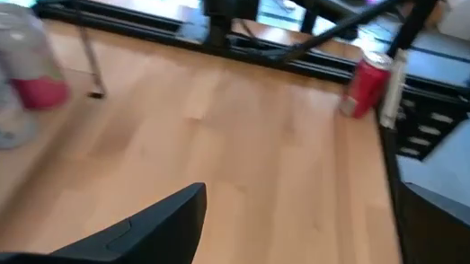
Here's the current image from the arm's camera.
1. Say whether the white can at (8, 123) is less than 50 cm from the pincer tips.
Yes
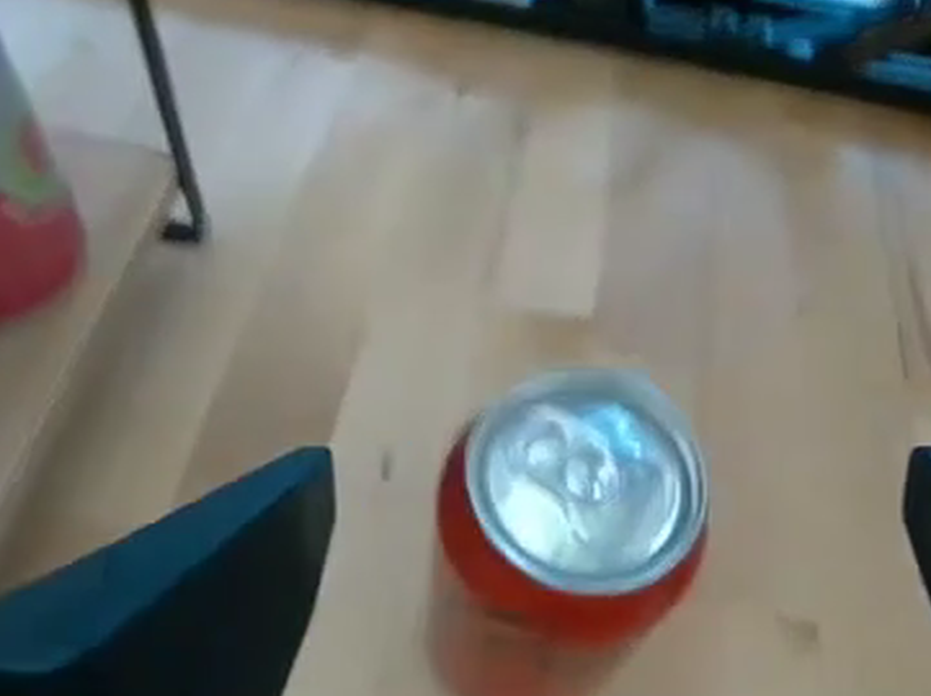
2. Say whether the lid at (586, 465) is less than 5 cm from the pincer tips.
No
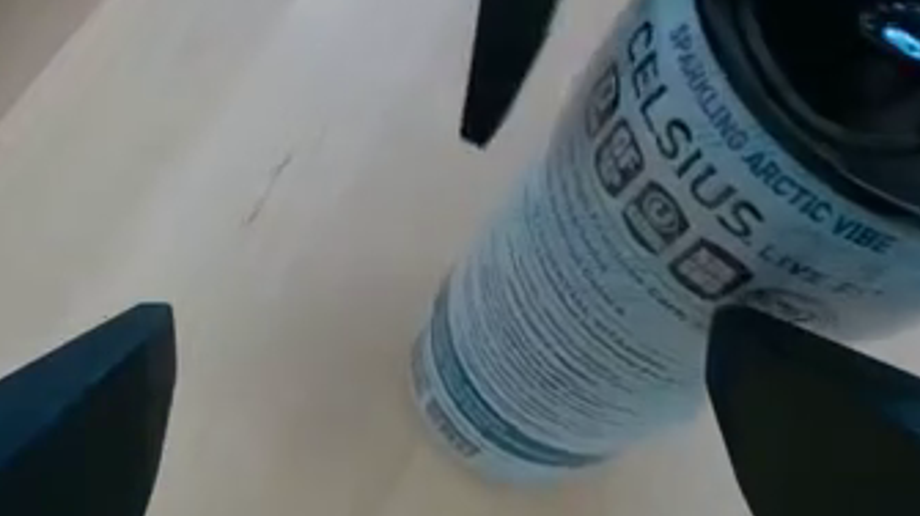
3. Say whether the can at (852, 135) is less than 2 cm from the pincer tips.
No
